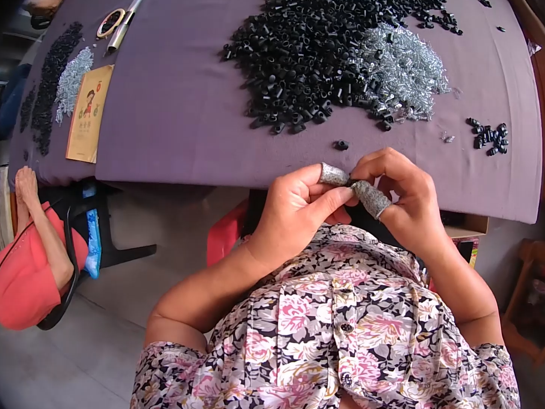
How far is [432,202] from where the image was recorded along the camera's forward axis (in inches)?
7.27

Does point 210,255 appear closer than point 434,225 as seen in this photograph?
No

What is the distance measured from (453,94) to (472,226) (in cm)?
68.6

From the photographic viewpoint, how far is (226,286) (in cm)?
24.9

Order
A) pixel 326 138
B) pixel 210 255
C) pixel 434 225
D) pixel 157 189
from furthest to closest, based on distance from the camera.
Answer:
pixel 157 189
pixel 210 255
pixel 326 138
pixel 434 225

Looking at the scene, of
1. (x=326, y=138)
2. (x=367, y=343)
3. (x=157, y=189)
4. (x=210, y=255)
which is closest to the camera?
(x=367, y=343)

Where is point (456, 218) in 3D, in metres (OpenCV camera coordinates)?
(0.735, 0.047, 0.710)

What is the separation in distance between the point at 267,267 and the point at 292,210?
0.065m

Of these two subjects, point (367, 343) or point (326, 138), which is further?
point (326, 138)

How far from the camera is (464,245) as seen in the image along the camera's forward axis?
2.116 feet

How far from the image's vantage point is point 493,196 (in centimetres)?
25.3

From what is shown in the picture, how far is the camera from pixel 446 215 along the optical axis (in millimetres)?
717

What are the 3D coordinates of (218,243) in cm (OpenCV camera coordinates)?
(-9.1, 6.3, 37.5)

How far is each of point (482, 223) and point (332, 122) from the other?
2.514ft

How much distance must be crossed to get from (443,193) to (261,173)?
0.268 meters

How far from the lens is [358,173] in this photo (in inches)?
8.76

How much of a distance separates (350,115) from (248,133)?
0.138 meters

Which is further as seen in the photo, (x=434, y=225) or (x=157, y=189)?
(x=157, y=189)

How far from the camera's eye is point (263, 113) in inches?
11.23

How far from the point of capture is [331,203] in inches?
8.94

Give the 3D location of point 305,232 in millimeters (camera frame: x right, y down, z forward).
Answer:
(32, 27, 220)

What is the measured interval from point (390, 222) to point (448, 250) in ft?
0.274

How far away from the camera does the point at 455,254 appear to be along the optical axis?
0.654ft
